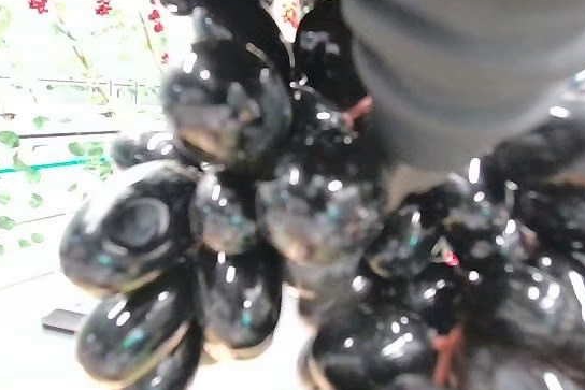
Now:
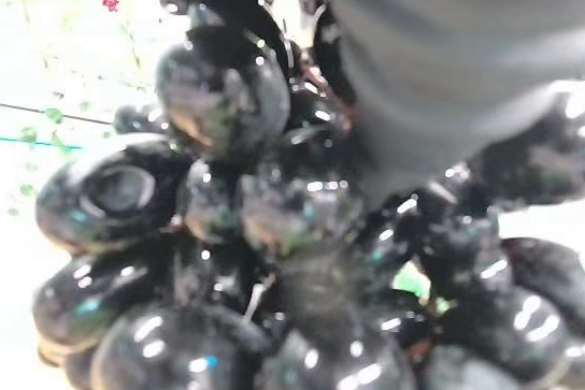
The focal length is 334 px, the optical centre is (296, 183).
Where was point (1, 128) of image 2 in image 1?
out of view
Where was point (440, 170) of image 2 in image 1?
moved
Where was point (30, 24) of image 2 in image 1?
out of view
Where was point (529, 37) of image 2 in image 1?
on the gripper
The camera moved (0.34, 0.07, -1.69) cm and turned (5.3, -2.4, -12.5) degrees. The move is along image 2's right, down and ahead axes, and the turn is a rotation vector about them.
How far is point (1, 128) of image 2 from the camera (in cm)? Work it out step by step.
In image 1: out of view, so can't triangulate
Depth ~ 56.9 cm
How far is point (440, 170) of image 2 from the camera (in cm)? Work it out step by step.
In image 1: it moved, so can't triangulate
Depth ~ 7.6 cm
